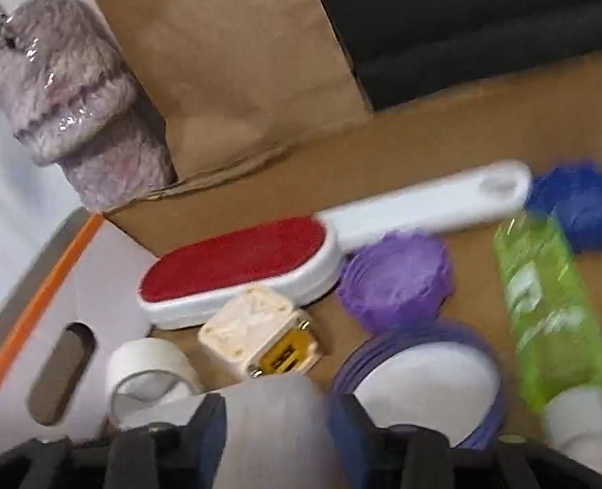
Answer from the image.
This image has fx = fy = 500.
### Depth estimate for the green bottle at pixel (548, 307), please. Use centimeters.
15.8 cm

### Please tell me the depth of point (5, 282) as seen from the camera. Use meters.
0.802 m

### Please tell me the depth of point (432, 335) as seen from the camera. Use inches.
8.0 in

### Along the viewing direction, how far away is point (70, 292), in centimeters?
27.1 cm

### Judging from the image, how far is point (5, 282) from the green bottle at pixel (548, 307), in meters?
0.899 m

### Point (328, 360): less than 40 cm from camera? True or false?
true

